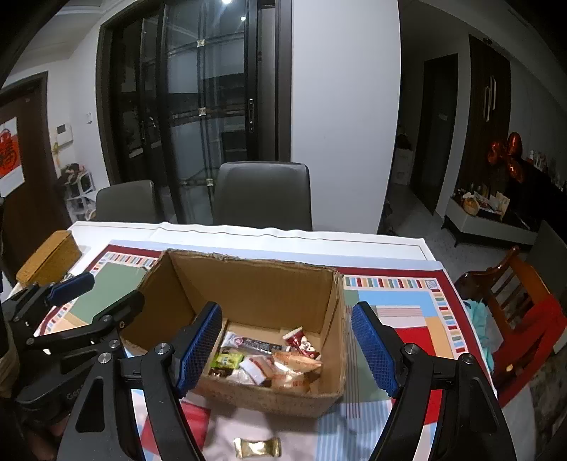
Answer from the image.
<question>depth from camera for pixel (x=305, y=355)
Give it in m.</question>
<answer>Roughly 0.265 m from the viewpoint.</answer>
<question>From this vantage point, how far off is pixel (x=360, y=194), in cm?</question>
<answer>Somewhere near 125.5 cm.</answer>
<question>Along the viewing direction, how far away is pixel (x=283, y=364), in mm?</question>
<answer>That's 249 mm.</answer>
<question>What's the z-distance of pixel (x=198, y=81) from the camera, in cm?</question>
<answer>Somewhere near 102.6 cm.</answer>
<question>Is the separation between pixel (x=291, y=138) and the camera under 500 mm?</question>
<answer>No</answer>
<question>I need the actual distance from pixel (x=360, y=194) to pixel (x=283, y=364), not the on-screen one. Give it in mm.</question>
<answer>Around 1195 mm.</answer>
